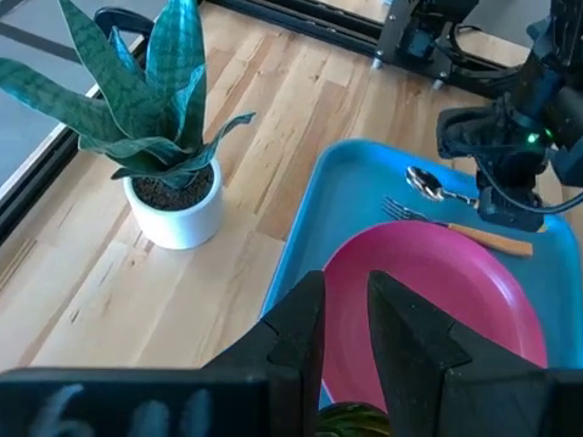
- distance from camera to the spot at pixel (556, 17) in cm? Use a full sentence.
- The spot at pixel (556, 17) is at a depth of 29.6 centimeters.
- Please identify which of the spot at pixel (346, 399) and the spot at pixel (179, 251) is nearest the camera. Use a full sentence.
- Between the spot at pixel (346, 399) and the spot at pixel (179, 251), the one more in the foreground is the spot at pixel (346, 399).
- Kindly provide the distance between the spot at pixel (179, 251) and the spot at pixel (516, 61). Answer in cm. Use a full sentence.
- The spot at pixel (179, 251) and the spot at pixel (516, 61) are 67.6 centimeters apart.
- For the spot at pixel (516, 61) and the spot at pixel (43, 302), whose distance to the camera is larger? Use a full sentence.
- As for the spot at pixel (516, 61) and the spot at pixel (43, 302), the farther away is the spot at pixel (516, 61).
